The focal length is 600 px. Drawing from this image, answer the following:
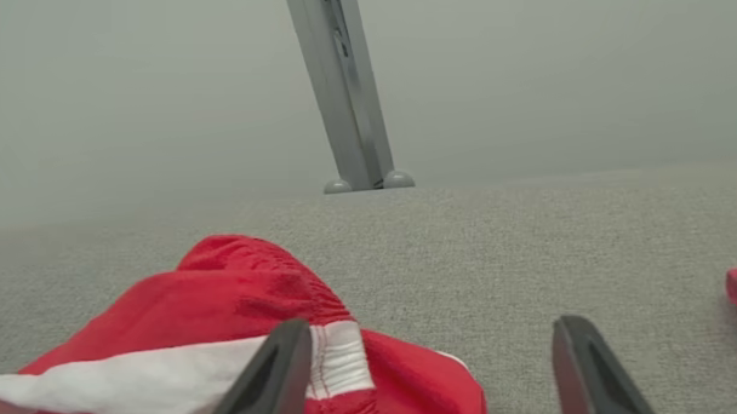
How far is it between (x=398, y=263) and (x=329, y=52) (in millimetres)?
425

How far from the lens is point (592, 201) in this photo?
378mm

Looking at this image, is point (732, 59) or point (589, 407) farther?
point (732, 59)

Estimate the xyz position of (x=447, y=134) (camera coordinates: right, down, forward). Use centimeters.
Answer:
(9.7, -8.7, 73.3)

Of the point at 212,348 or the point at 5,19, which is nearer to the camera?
the point at 212,348

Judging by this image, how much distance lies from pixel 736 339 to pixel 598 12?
46.6 centimetres

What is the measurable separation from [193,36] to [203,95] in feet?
0.227

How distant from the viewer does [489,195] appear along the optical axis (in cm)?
42.2

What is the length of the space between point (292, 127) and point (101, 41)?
0.246m

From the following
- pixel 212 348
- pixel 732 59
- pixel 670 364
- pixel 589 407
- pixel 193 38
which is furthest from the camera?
pixel 193 38

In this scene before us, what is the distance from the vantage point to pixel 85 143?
85.8 centimetres

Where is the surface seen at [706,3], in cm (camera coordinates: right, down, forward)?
(33.4, -20.3, 58.4)

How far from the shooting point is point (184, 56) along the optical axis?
75.6 cm

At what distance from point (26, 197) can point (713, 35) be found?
93.7 cm

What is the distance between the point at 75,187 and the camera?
90.2cm

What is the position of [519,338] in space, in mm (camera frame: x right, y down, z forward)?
(70, 61, 268)

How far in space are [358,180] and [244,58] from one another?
0.197 m

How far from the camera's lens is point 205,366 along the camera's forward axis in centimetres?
16.0

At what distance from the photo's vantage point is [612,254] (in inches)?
12.30

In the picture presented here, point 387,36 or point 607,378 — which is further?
point 387,36

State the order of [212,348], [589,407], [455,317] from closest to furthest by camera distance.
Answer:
1. [589,407]
2. [212,348]
3. [455,317]

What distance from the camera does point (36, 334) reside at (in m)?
0.366

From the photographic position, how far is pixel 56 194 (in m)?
0.919
